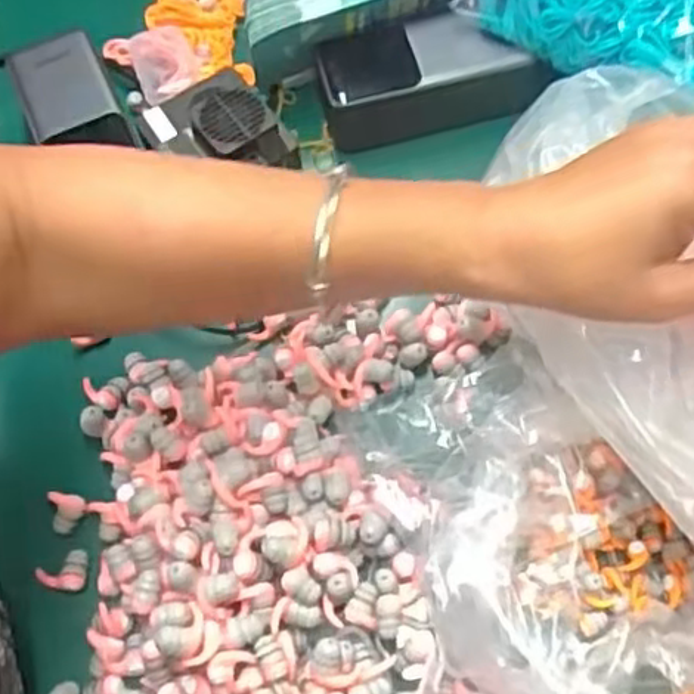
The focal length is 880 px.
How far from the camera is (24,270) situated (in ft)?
1.066

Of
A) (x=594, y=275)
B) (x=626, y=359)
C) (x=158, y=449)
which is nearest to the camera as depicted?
(x=594, y=275)

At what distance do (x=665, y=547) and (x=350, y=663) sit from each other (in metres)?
0.164

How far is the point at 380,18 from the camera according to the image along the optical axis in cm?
51.9

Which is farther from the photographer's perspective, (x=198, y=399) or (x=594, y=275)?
(x=198, y=399)

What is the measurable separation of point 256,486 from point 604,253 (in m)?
0.213

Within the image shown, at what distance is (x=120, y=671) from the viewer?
17.18 inches

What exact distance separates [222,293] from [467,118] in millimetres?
261

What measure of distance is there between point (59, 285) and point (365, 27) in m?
0.280

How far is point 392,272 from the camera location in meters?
0.327

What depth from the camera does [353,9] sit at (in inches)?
19.68

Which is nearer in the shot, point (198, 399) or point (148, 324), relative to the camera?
point (148, 324)

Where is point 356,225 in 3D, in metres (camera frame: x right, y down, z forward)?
(0.004, -0.046, 0.324)

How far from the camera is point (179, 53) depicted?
0.553 meters

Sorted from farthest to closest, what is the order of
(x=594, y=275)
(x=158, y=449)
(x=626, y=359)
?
(x=158, y=449)
(x=626, y=359)
(x=594, y=275)

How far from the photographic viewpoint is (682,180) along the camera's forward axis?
28.6 cm

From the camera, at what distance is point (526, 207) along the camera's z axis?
12.30 inches

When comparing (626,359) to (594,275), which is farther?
(626,359)

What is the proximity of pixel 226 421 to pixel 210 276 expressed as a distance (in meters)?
0.132

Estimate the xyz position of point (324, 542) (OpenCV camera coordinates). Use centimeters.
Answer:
(-1.0, 9.0, 41.9)

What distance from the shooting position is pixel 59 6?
71.5cm

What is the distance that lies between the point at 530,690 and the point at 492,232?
212 mm

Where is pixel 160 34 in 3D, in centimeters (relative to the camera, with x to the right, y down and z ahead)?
(-11.6, -19.7, 54.7)
